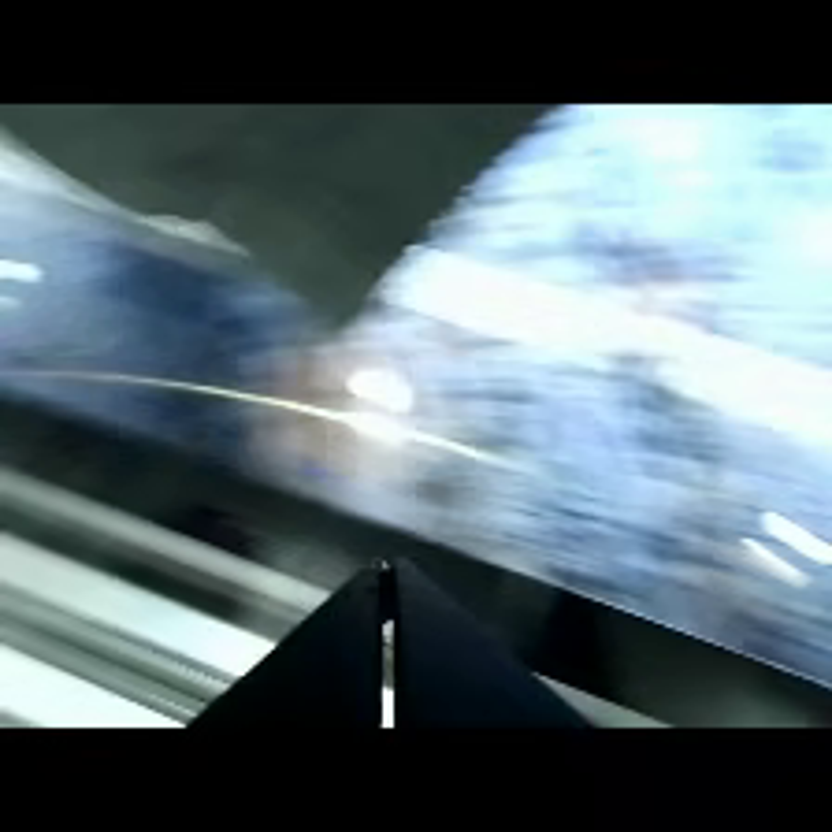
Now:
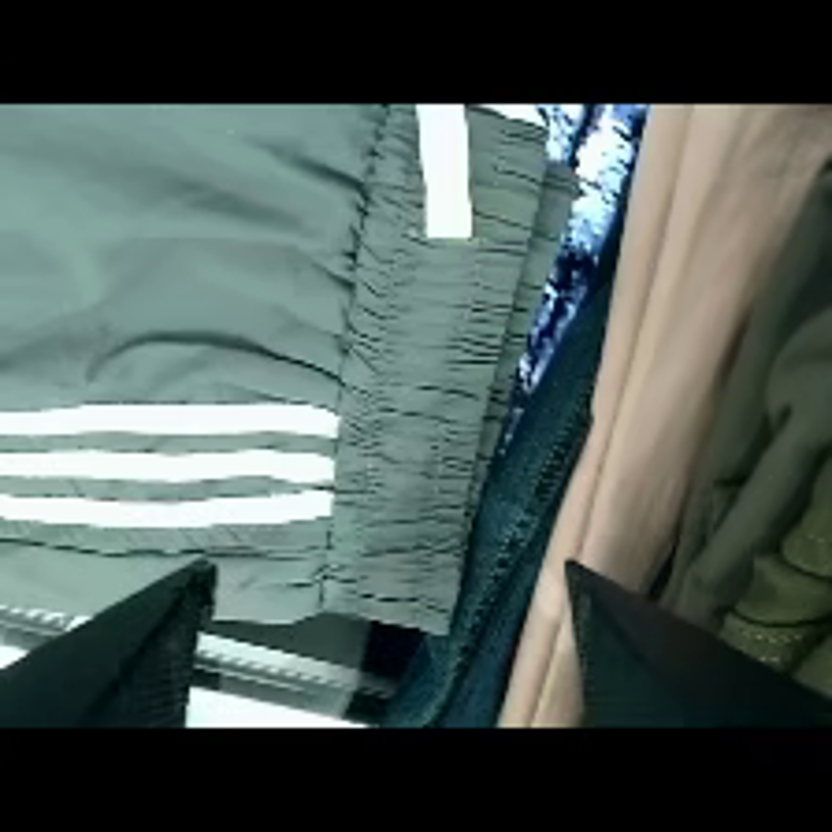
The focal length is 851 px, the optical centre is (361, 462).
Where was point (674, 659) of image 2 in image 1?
on the gripper
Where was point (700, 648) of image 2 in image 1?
on the gripper
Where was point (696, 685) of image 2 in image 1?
on the gripper
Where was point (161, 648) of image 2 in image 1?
on the gripper
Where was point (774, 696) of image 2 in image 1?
on the gripper
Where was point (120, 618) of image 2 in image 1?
on the gripper
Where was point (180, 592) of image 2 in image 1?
on the gripper
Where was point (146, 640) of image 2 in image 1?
on the gripper
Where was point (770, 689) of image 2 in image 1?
on the gripper
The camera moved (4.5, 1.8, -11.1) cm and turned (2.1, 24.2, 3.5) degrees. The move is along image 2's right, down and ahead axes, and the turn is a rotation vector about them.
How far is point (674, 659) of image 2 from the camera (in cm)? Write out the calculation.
Same point in image 1: it moves with the camera, so can't triangulate
Depth ≈ 12.0 cm
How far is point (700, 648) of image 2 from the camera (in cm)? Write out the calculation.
Same point in image 1: it moves with the camera, so can't triangulate
Depth ≈ 12.5 cm
